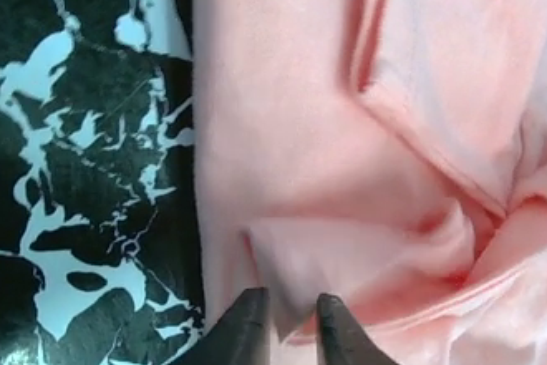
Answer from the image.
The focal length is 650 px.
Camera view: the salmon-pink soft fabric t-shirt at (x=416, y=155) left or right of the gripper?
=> right
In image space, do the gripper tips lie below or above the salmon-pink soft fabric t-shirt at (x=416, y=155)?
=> below
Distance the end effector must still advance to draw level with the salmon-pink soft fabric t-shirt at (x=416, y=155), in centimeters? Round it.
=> 6
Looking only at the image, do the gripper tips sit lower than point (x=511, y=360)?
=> no
